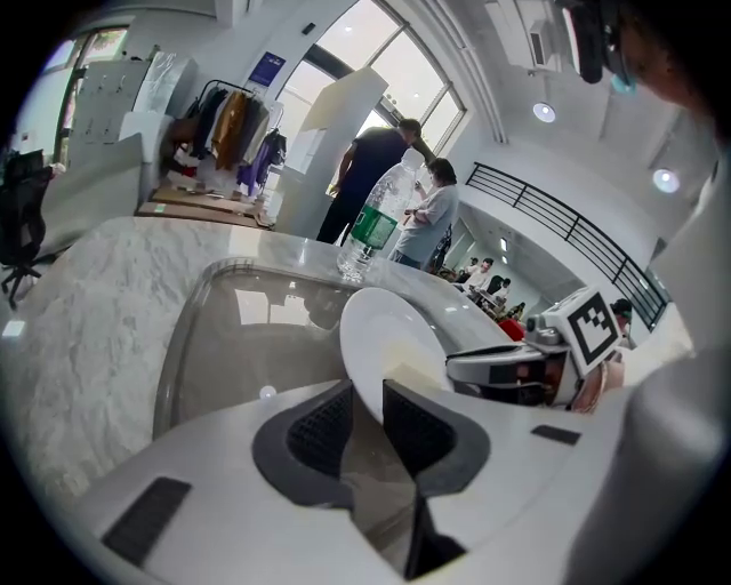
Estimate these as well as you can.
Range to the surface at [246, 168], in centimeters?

I'd say 154.3 centimeters.

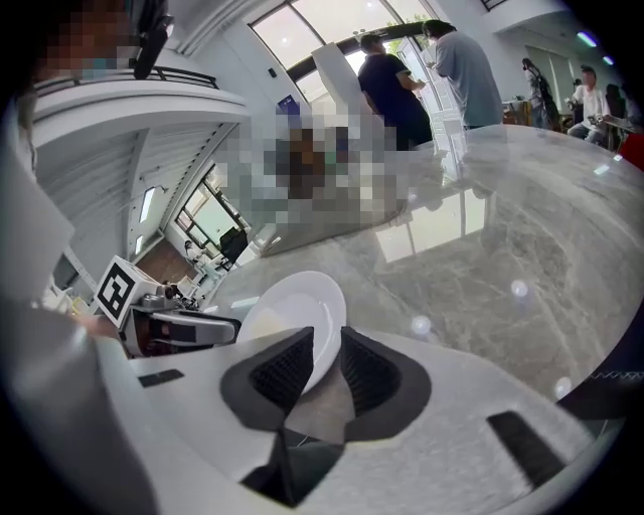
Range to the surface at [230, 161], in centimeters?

I'd say 277.2 centimeters.

